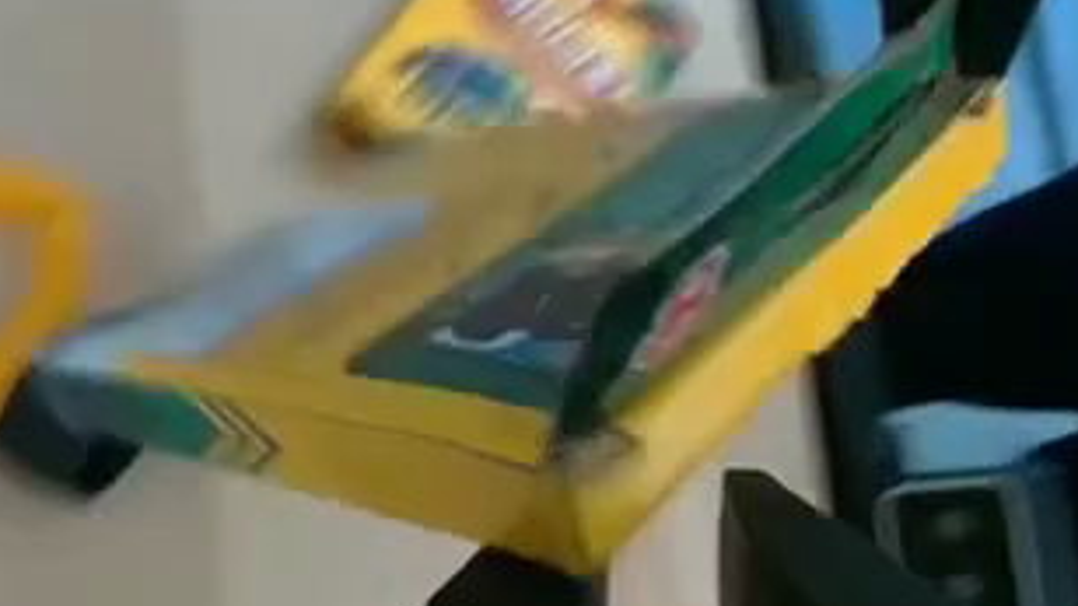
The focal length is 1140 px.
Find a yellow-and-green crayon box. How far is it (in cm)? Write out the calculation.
Pixel: (477, 355)
Edge pixels: (278, 480), (998, 106)
Span in pixels = √((998 − 278)² + (480 − 106)²) = 811 px
Physical span ≈ 7.0 cm
Distance = focal length × physical span ÷ span in pixels = 1140 × 7.0 ÷ 811 = 9.8 cm
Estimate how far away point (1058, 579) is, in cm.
30.5
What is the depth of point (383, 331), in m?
0.11
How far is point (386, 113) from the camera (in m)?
0.27
